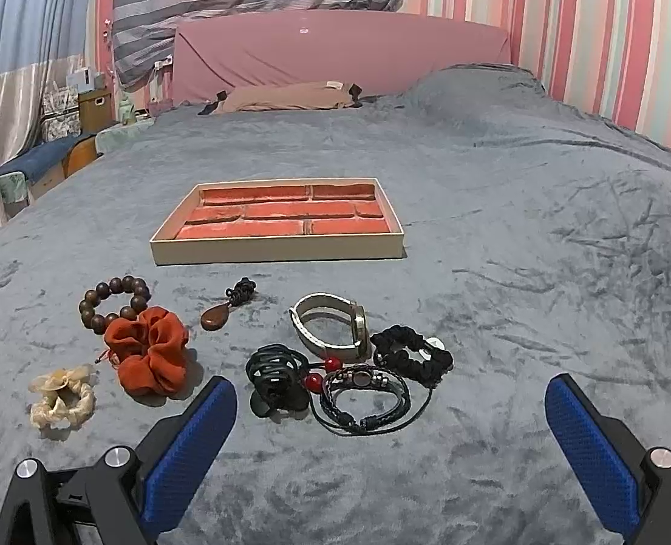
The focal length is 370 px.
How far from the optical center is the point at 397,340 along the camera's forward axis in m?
0.336

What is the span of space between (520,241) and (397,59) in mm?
1758

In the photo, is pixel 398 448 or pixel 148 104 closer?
pixel 398 448

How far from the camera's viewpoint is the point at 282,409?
0.926 feet

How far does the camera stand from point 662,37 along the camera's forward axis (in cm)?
72.5

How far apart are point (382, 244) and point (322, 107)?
144.2 centimetres

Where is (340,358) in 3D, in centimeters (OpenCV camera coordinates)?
(0.3, 7.7, 33.2)

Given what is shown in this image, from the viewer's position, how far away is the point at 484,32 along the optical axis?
1.769m

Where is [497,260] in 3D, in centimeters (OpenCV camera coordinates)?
(21.3, -1.6, 46.3)

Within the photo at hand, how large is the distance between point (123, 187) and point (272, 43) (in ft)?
4.907

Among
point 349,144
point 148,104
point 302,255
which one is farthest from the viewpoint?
point 148,104

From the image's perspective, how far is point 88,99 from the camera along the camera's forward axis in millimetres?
1769

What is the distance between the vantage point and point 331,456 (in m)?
0.244

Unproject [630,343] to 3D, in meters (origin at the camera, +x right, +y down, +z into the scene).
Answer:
(0.321, 0.080, 0.314)

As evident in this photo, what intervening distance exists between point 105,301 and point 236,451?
0.930 feet

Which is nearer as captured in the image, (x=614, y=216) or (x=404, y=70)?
(x=614, y=216)

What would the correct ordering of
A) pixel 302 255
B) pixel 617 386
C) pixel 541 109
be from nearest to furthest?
pixel 617 386
pixel 302 255
pixel 541 109

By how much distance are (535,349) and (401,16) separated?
2097 millimetres

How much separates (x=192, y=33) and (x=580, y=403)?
2.383 metres

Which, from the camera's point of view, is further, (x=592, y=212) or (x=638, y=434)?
(x=592, y=212)

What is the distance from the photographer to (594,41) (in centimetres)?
109.9

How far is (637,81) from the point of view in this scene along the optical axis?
0.912m

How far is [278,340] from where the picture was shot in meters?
0.350
